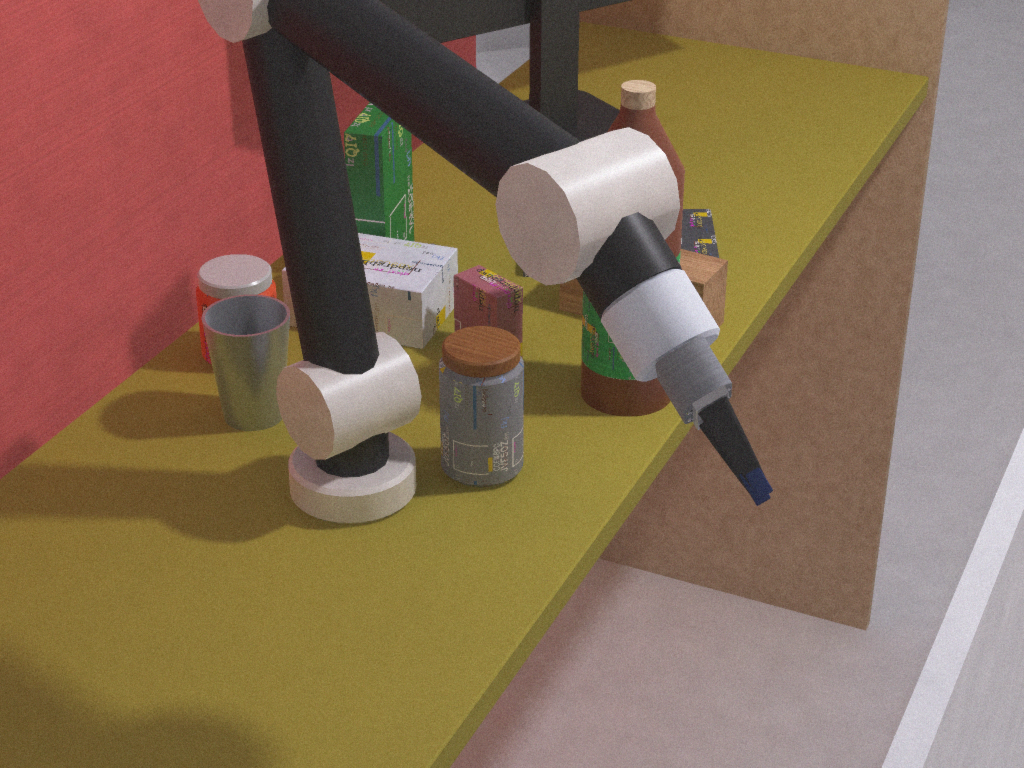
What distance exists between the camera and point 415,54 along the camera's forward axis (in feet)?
4.300

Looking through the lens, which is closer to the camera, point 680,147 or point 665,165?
point 665,165

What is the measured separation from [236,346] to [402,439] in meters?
0.171

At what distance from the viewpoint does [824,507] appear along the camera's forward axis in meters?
2.865

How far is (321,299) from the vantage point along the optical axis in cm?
150.4

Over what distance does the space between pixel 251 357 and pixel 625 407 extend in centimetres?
34.9

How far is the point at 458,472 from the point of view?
161.5cm

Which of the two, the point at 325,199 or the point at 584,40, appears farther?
the point at 584,40

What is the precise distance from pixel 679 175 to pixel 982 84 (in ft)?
11.705

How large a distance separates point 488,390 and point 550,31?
0.766 metres

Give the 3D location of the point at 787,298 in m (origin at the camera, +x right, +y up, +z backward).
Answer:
(0.406, 0.126, -2.719)

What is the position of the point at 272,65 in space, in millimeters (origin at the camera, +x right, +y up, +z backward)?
(-186, 248, -1434)

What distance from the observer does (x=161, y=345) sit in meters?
2.146

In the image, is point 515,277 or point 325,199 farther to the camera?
point 515,277

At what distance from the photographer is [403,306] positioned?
5.954 ft

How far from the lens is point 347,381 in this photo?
4.999ft

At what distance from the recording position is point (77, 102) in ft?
6.229
